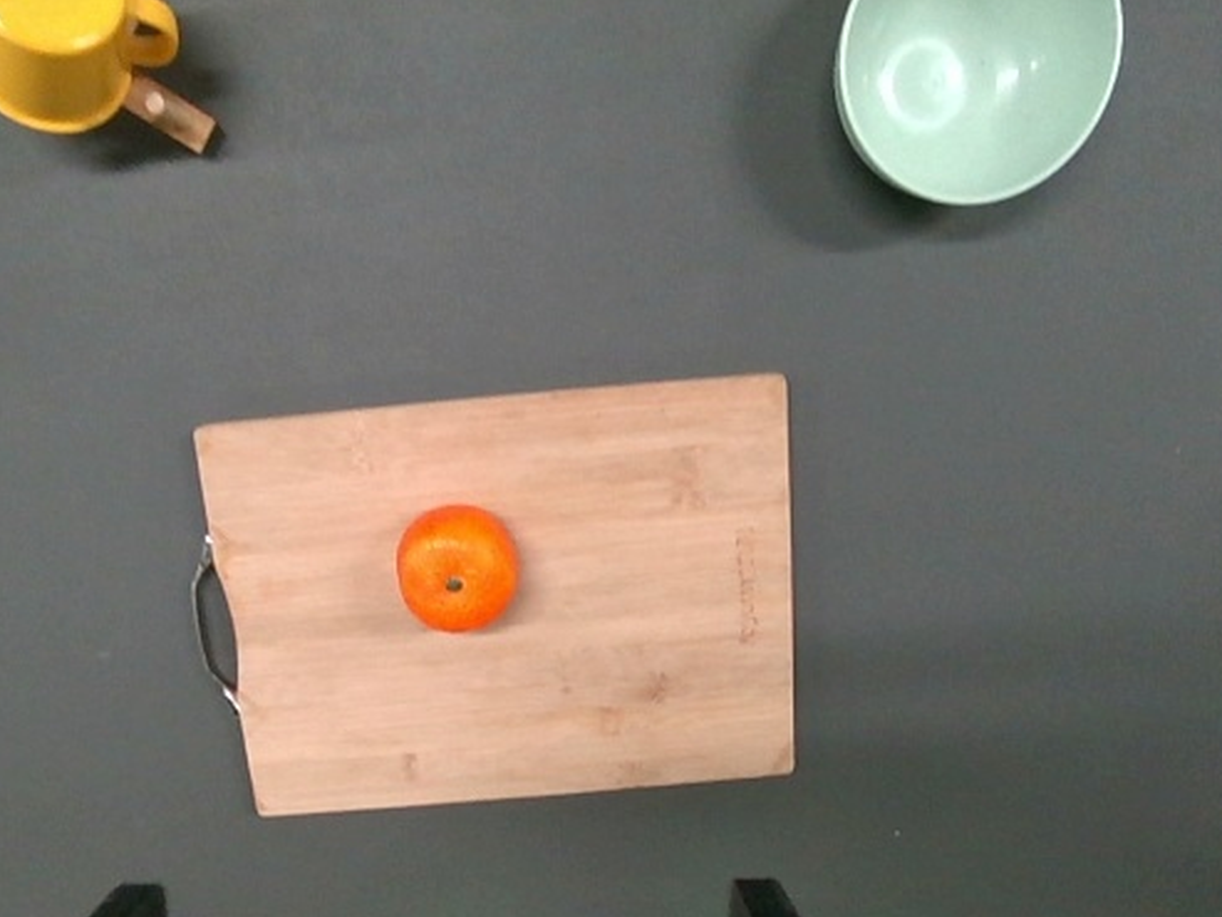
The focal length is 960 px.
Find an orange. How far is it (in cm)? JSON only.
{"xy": [459, 551], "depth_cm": 49.5}
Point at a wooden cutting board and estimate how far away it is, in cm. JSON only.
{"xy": [635, 667], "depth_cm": 56.4}
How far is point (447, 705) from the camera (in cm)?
56.9
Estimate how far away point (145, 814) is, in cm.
59.5
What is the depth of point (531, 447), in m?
0.53
